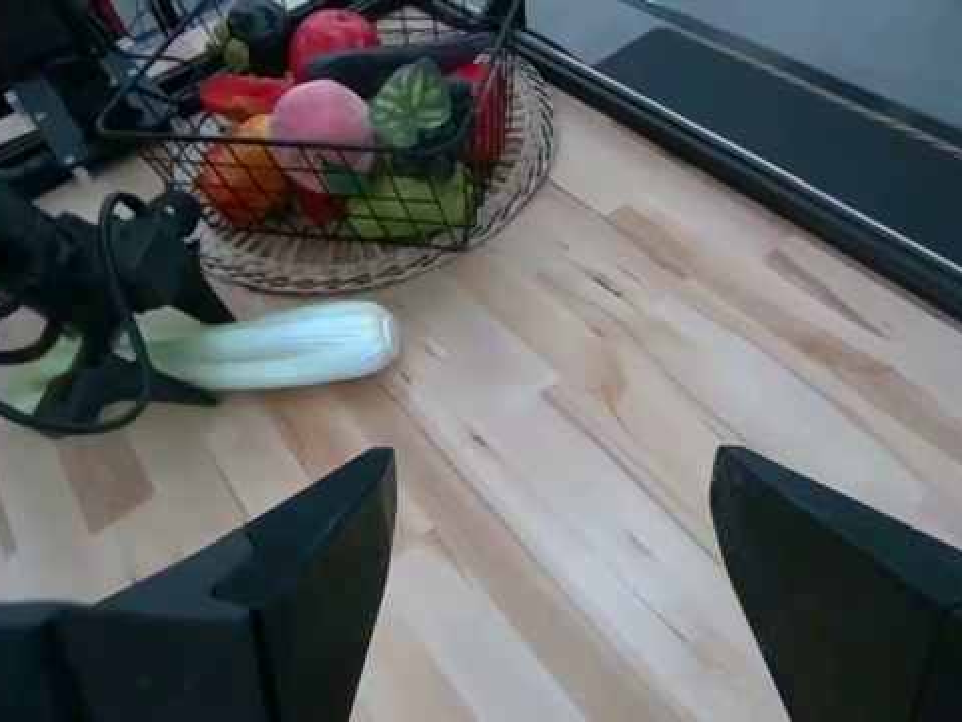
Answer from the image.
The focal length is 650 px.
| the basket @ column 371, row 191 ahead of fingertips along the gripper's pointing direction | 0.401 m |
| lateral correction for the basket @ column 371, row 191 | left |
